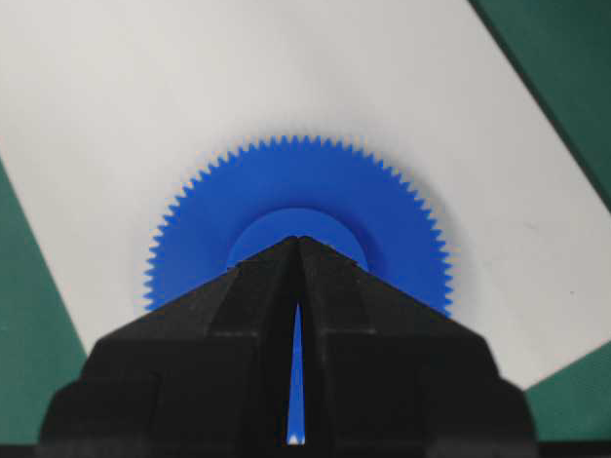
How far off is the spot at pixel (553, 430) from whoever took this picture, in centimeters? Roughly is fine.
27
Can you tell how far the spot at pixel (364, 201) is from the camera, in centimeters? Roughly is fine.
27
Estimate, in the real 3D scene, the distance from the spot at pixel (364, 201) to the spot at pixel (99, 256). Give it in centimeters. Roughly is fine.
12
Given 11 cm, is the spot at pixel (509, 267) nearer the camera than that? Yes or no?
No
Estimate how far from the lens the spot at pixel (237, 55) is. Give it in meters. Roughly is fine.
0.31
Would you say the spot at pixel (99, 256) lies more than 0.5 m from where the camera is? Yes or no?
No
